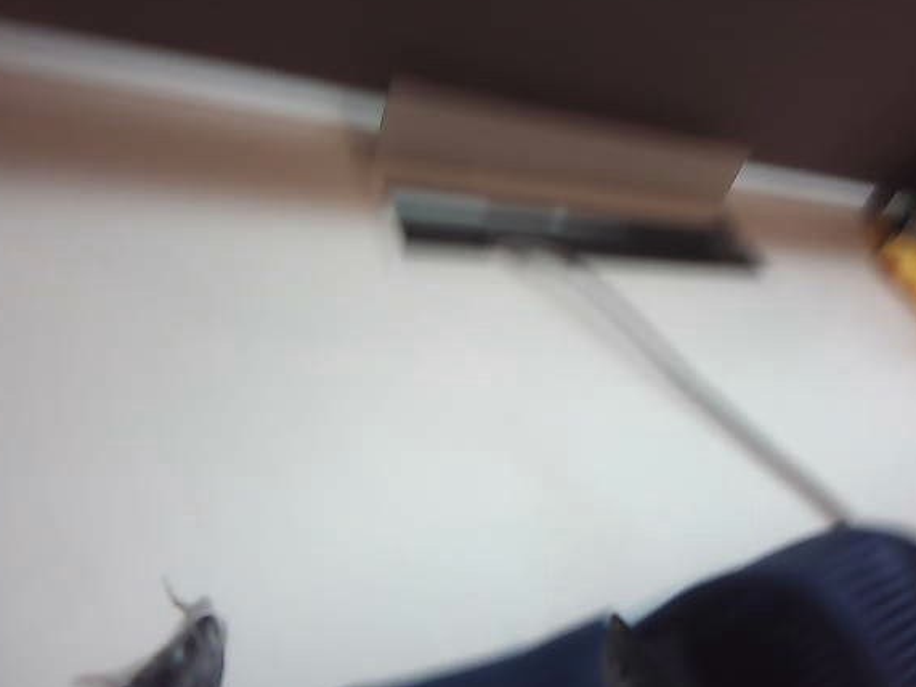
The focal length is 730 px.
I need the distance between the fingertips and the slippers at pixel column 818, row 639. I need it in centimetres. A rough figure will do.
22cm
